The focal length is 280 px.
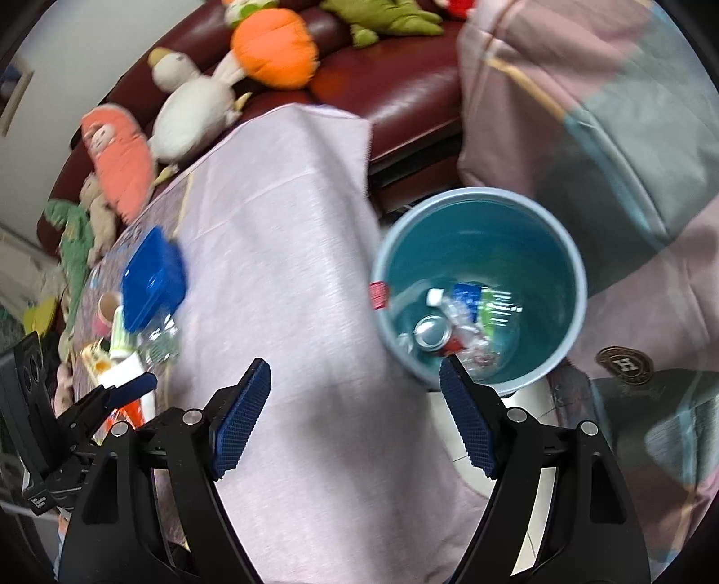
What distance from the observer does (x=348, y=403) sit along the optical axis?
0.202m

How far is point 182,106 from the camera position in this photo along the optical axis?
0.496 metres

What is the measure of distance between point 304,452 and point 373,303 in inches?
6.16

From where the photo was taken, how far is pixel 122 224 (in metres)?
0.760

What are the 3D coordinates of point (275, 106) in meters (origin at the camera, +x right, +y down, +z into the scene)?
(-0.219, -0.499, 0.613)

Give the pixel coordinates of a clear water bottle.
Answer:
(467, 296)

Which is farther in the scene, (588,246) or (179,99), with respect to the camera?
(179,99)

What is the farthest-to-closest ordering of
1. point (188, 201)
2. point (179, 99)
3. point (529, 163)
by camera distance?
1. point (179, 99)
2. point (188, 201)
3. point (529, 163)

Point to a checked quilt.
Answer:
(606, 134)

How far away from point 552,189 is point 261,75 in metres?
0.813

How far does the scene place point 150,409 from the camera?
0.275 meters

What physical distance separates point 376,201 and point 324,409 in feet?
1.835

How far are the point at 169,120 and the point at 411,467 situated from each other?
0.847 meters

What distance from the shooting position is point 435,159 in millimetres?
578

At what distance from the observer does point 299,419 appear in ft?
0.684

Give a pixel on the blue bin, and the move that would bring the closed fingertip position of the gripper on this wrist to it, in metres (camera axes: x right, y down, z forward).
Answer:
[476, 192], offset (0.142, -0.151, 0.163)

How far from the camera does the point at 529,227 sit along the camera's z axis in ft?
0.922

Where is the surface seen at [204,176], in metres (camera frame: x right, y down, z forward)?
(-0.282, -0.210, 0.431)

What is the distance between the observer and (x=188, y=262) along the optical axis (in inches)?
13.60

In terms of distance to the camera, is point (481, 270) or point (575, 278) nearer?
point (575, 278)

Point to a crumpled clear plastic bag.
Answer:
(478,353)

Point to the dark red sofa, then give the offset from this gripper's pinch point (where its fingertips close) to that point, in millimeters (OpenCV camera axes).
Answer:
(404,90), offset (99, -442, 322)
